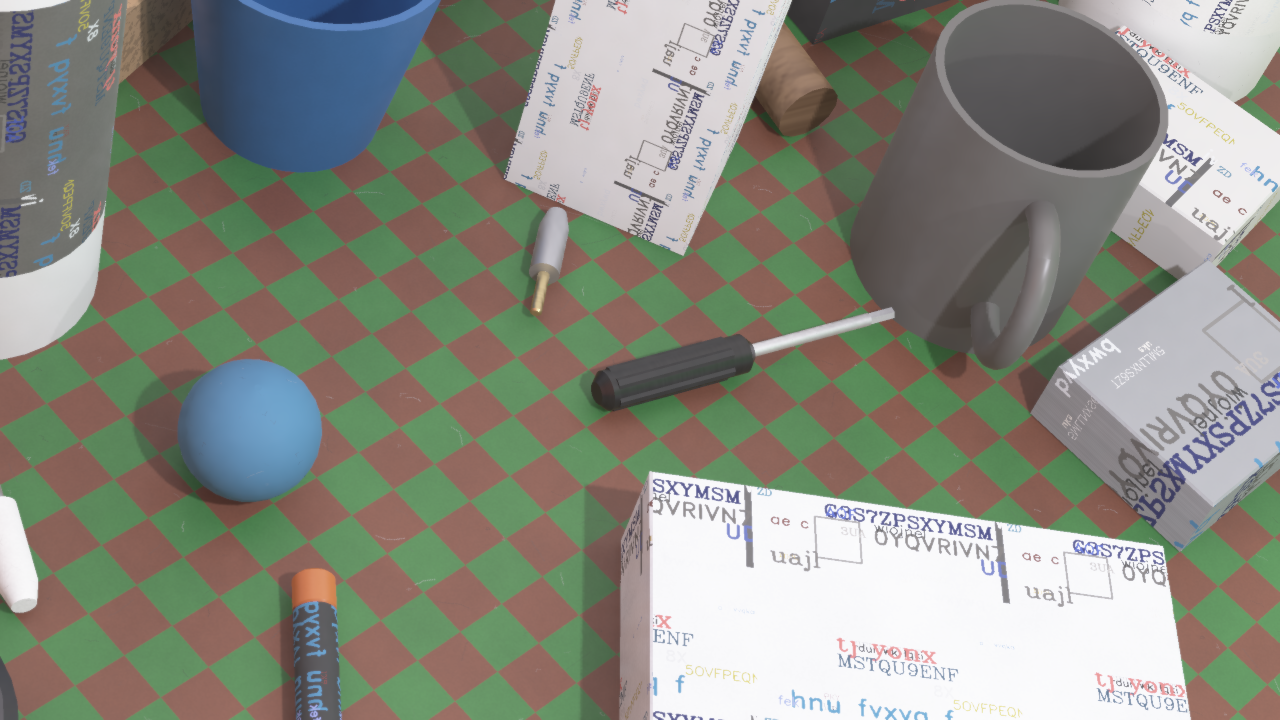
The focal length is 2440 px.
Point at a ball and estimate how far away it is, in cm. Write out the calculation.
Pixel: (249, 430)
Edges: (210, 371), (288, 489)
Apparent span = sqrt((288 - 210)^2 + (489 - 371)^2) = 141 px
Real span ≈ 4.2 cm
Distance from the camera = focal length * real span / apparent span = 2440 * 4.2 / 141 = 72.7 cm
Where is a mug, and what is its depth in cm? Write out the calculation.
Pixel: (993, 201)
Edges: (912, 332), (1091, 19)
Apparent span = sqrt((1091 - 912)^2 + (332 - 19)^2) = 361 px
Real span ≈ 12.3 cm
Distance from the camera = focal length * real span / apparent span = 2440 * 12.3 / 361 = 83.1 cm
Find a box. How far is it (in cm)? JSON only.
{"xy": [1176, 404], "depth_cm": 82.0}
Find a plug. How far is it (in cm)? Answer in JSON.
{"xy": [548, 255], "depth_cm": 81.8}
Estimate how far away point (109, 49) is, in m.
0.679
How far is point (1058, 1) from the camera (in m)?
0.981
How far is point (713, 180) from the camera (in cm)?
82.3
